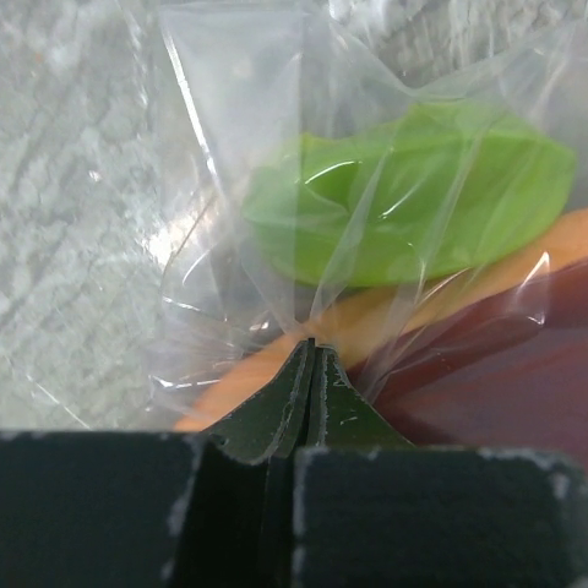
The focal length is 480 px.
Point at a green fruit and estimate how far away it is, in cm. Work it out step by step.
Pixel: (444, 189)
Edge pixels: (255, 237), (571, 152)
Size in the image = sqrt((571 - 255)^2 + (237 - 152)^2) = 327 px
Real size ≈ 10.7 cm
Distance from the camera = focal length * real size / size in the image = 480 * 10.7 / 327 = 15.7 cm
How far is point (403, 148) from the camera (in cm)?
14.8
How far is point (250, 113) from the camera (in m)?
0.165
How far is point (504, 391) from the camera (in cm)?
18.8
